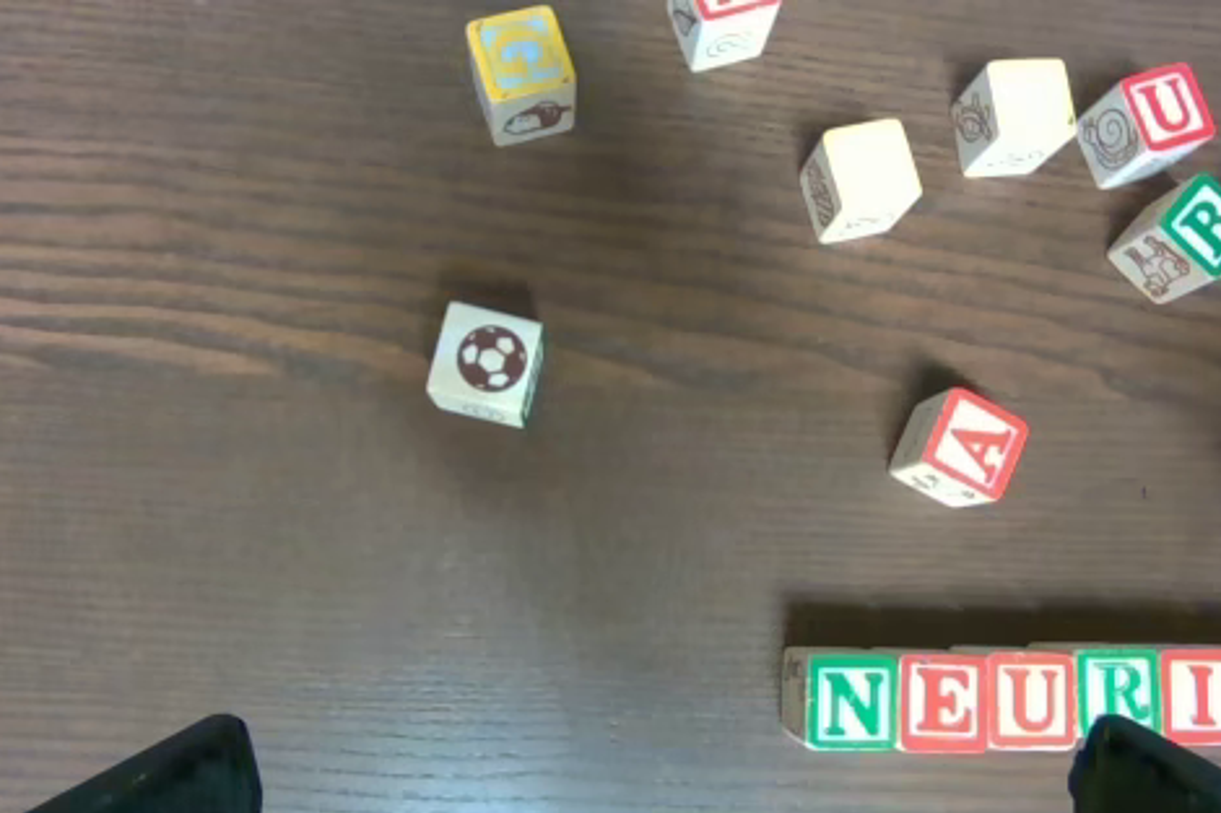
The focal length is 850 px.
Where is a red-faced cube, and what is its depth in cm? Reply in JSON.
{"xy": [954, 458], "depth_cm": 27.7}
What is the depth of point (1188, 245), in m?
0.299
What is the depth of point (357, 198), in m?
0.297
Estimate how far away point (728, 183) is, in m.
0.314
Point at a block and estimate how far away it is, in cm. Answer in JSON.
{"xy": [515, 42], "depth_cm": 27.8}
